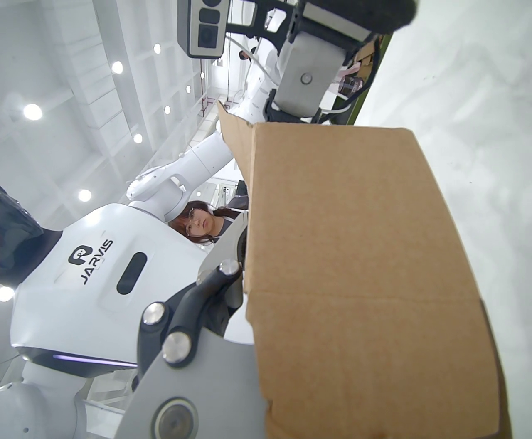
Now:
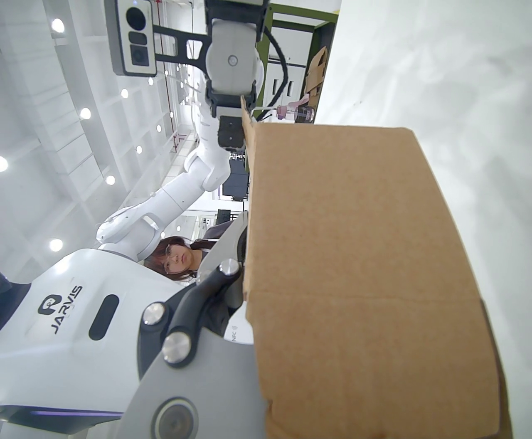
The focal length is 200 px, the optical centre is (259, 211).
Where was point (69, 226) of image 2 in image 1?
[98, 179]
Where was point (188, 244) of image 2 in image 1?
[211, 210]
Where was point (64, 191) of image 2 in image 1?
[94, 144]
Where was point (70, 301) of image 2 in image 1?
[101, 254]
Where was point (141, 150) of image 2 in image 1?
[170, 110]
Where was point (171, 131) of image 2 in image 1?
[200, 93]
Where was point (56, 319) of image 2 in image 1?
[86, 270]
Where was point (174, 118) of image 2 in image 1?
[204, 79]
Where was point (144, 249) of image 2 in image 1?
[171, 210]
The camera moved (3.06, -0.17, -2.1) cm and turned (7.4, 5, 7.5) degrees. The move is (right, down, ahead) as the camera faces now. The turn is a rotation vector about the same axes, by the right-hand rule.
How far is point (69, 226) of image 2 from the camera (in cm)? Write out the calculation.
Match in image 1: (98, 179)
Lens distortion: too large to triangulate
Depth by eye ~ 377.3 cm
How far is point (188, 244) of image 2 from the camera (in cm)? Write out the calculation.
Match in image 1: (211, 210)
Lens distortion: small
With the camera's turn undone = (211, 210) rotated by (-7.4, -5, -7.5) degrees = (194, 244)
Parallax in x = 194 - 188 = 6 px, too small to triangulate
Depth by eye ~ 100.5 cm
